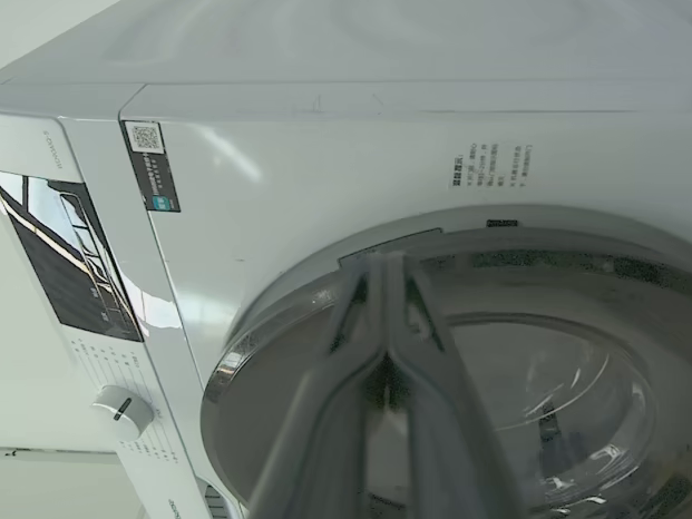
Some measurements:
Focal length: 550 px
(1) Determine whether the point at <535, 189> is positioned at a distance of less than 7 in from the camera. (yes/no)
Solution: No.
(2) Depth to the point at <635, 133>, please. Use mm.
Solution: Approx. 317 mm.
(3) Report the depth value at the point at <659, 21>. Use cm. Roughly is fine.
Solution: Approx. 47 cm.
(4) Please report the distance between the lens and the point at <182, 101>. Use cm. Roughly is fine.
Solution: Approx. 35 cm.
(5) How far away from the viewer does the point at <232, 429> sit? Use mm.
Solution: Approx. 443 mm.
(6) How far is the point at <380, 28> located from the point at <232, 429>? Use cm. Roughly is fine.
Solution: Approx. 36 cm.
